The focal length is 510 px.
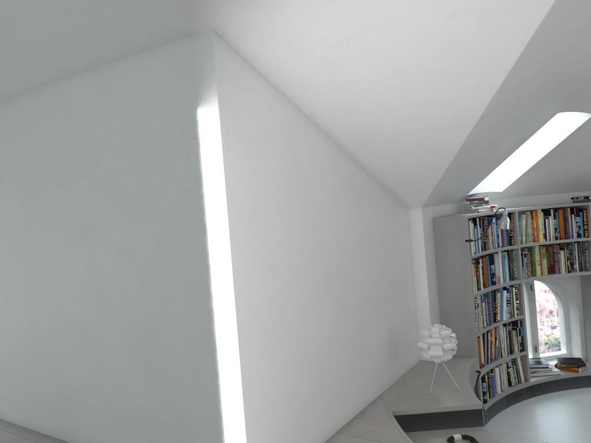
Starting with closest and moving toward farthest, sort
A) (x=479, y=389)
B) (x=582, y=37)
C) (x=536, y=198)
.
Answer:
(x=582, y=37) → (x=479, y=389) → (x=536, y=198)

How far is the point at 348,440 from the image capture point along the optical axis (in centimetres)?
345

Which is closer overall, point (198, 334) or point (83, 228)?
point (198, 334)

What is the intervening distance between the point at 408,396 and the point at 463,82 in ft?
8.33

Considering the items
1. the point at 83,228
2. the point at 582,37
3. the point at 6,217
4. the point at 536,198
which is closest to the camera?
the point at 582,37

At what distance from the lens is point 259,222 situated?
119 inches

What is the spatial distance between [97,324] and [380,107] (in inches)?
94.5

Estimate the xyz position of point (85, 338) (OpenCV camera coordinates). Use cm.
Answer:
(-147, 93, 358)

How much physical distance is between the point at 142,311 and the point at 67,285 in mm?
806

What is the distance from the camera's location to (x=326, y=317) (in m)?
3.58

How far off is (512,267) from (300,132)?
3326mm

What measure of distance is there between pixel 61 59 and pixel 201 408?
7.76 feet

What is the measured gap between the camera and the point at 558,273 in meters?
5.72

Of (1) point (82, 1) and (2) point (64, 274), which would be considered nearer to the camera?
(1) point (82, 1)

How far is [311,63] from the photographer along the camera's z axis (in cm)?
294

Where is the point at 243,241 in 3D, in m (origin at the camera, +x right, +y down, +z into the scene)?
(-0.29, 0.20, 2.89)

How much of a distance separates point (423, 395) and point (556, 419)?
1.85 metres

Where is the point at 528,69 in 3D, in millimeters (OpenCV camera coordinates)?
(1322, -776, 2903)

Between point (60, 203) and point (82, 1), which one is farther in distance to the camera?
point (60, 203)

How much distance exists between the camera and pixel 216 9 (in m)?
2.63

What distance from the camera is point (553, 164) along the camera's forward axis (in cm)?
546

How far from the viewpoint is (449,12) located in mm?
2400

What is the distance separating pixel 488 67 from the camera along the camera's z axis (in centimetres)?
274
